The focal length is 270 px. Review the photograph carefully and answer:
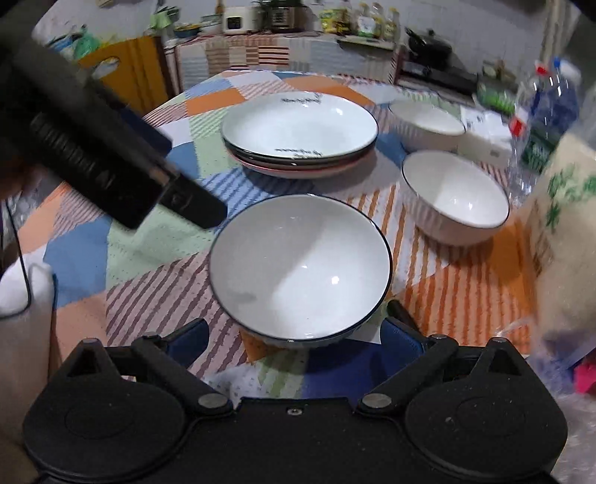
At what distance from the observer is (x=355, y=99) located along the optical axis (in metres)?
0.505

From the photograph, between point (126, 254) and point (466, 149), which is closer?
point (126, 254)

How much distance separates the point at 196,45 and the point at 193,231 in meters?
1.680

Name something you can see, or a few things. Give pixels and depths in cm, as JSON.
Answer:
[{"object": "white dark-rimmed bowl", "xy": [300, 268], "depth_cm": 23.1}]

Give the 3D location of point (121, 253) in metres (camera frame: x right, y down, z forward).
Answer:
(-0.186, -0.006, 0.259)

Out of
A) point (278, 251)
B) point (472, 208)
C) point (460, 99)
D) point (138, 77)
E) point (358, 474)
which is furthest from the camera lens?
point (460, 99)

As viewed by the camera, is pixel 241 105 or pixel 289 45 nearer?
pixel 241 105

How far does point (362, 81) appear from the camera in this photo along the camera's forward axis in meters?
0.598

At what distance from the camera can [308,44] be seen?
1.101m

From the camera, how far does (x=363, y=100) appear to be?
19.85 inches

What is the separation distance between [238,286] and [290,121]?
0.282 metres

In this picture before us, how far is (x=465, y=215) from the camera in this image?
0.853 ft

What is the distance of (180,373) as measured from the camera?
68mm

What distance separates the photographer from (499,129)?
33.2cm

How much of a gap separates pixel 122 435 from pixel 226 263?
0.158m

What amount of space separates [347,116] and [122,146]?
35.6 cm

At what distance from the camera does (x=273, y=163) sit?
272 mm

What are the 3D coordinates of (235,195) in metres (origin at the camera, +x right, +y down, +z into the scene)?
(-0.067, -0.073, 0.309)
